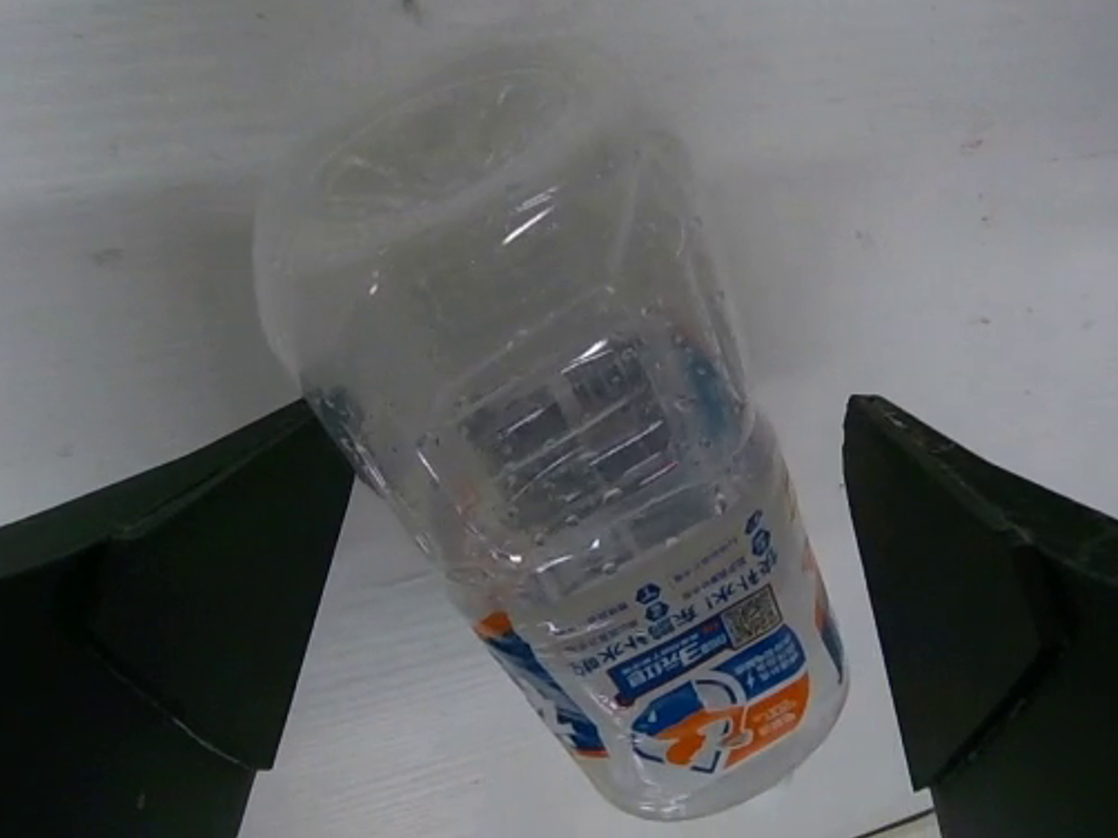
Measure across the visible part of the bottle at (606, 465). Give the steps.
True size ≈ 15.5 cm
Edge pixels: (391, 99), (787, 773)
Apparent size = √((787 − 391)² + (773 − 99)²) = 782 px
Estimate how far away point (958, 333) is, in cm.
23.2
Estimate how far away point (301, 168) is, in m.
0.16
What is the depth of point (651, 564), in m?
0.14
